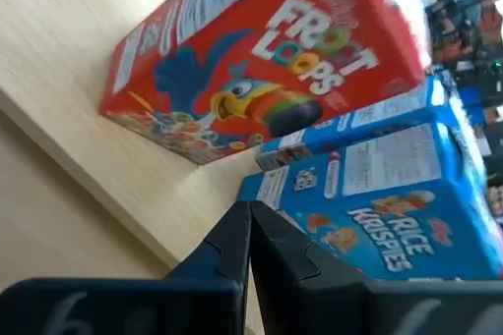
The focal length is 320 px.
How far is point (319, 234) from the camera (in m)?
0.190
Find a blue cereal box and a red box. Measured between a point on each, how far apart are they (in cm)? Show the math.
Blue cereal box: at (415, 107), depth ≈ 18.2 cm
Red box: at (256, 58), depth ≈ 12.0 cm
Offset in the image plane ≈ 9.9 cm
Depth offset = 18.2 − 12.0 = 6.2 cm
Total distance = √(offset in the image plane² + depth offset²) = √(9.9² + 6.2²) = 11.7 cm
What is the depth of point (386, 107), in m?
0.200
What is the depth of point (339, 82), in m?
0.124
